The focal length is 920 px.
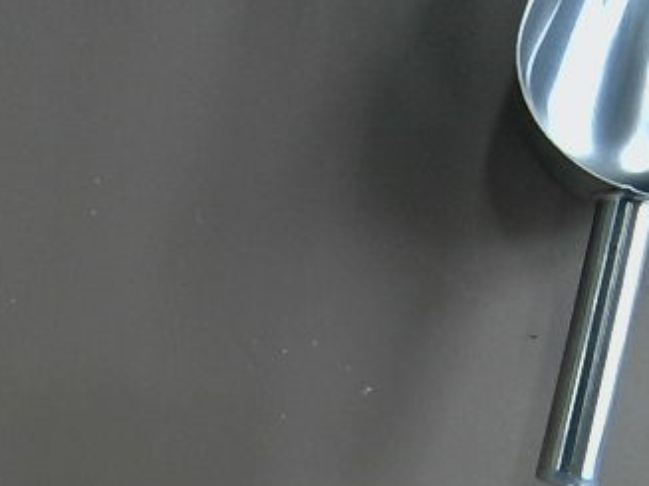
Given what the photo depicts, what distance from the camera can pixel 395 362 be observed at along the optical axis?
0.33 meters

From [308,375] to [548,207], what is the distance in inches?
4.25

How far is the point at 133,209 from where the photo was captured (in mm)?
340

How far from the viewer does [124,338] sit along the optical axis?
333mm

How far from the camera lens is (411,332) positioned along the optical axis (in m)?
0.34

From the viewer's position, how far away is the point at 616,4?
33.2 centimetres

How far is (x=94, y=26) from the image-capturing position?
34.9 cm

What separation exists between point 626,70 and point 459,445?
145 millimetres

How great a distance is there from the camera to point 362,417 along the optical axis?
0.33 m

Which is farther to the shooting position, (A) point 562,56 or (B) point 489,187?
(B) point 489,187

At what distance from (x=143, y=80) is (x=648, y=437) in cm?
22.7

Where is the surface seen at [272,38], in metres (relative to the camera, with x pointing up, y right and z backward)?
(0.077, -0.020, -0.350)

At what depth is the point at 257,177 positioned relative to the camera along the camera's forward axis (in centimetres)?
34.2

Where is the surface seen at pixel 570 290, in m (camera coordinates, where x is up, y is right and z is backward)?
(-0.018, 0.090, -0.338)

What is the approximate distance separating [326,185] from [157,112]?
6.9cm

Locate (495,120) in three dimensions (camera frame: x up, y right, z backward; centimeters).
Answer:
(4.5, 6.3, -34.7)

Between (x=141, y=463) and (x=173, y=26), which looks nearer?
(x=141, y=463)

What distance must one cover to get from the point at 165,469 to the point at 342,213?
114 mm

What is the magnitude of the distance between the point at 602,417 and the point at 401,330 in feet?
0.27

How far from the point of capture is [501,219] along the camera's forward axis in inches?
13.44
